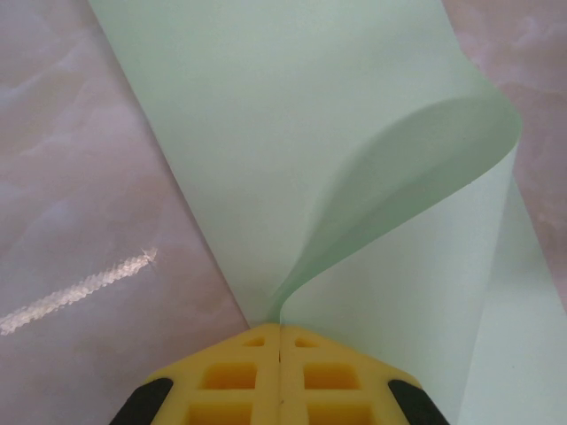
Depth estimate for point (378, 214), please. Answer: about 10.2cm
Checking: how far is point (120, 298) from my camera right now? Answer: about 8.8cm
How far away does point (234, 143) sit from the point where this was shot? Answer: about 9.3cm
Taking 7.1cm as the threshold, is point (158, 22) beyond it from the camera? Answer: yes
